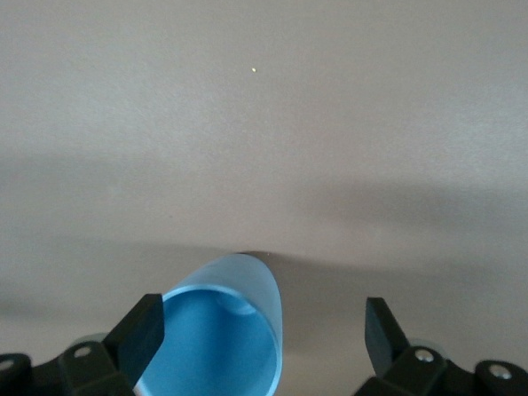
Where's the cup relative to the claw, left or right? The answer is left.
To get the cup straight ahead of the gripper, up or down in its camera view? I'd say down.
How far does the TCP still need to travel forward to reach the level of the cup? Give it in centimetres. I'd say 6.9 cm.
